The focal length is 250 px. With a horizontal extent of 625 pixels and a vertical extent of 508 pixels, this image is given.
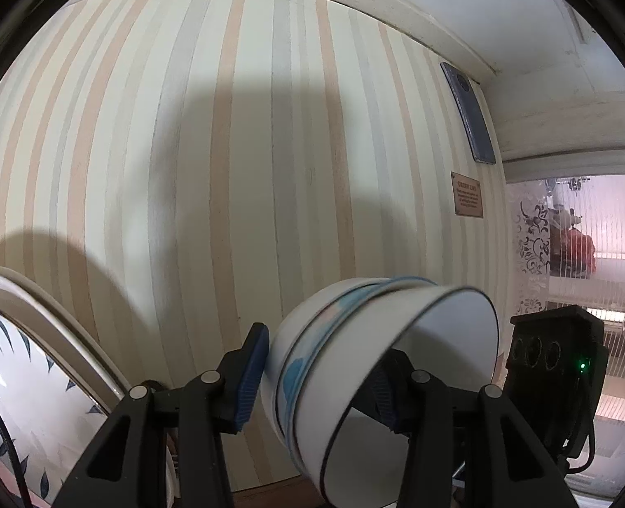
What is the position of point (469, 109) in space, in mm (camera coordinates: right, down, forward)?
(217, -204, 261)

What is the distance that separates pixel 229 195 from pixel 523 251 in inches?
20.83

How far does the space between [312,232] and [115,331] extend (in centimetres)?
14.3

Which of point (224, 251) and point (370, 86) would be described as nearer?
point (224, 251)

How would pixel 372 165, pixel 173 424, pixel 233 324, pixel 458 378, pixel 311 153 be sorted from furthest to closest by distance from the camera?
pixel 372 165 > pixel 311 153 > pixel 233 324 > pixel 458 378 > pixel 173 424

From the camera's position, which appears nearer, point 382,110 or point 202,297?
point 202,297

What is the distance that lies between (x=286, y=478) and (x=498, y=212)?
419mm

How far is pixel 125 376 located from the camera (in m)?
0.112

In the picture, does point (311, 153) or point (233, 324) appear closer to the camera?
point (233, 324)

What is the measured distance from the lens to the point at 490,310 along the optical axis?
0.096 meters

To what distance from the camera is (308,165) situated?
165 millimetres

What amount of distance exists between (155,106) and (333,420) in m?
0.186

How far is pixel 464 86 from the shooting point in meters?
0.261

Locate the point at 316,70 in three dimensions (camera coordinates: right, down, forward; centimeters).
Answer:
(0.3, -14.9, 16.6)

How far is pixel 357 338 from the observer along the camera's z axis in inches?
3.00

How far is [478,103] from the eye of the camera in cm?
29.3

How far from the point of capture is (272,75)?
15.1cm

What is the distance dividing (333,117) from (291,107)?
0.034 meters

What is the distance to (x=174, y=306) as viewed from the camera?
0.129 meters

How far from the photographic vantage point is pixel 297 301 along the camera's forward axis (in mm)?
162

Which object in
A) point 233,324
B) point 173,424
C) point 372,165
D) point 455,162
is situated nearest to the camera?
point 173,424

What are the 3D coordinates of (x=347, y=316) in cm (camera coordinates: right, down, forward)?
(1.2, 2.2, 8.7)

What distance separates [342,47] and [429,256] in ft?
0.708
